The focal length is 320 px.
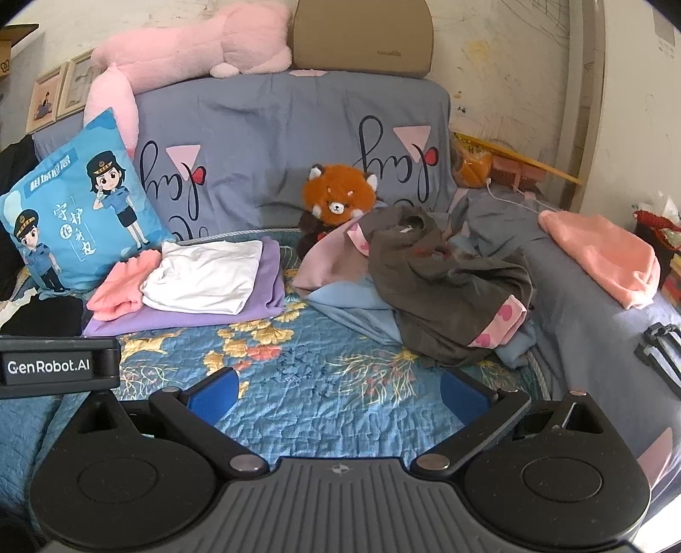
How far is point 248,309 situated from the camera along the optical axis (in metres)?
0.503

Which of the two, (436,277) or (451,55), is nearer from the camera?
(436,277)

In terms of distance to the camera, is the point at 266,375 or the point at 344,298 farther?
the point at 344,298

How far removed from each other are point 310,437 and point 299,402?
0.054 metres

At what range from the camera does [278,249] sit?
0.633 metres

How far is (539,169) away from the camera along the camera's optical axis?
66.9cm

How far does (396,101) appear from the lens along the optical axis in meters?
0.677

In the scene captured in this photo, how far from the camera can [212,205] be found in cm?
73.3

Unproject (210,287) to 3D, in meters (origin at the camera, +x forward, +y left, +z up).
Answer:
(0.515, 0.227, 0.014)

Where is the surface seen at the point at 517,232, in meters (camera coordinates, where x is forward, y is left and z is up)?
(0.538, -0.342, 0.125)

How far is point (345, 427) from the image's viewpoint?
36.4cm

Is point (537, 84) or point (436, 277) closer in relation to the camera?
point (436, 277)

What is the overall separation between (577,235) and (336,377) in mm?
493

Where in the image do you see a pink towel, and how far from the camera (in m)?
(605,260), 0.393 m

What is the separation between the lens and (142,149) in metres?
0.657

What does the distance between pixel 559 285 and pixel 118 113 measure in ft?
3.321

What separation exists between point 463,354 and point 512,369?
0.113m

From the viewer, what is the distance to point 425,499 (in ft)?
0.146
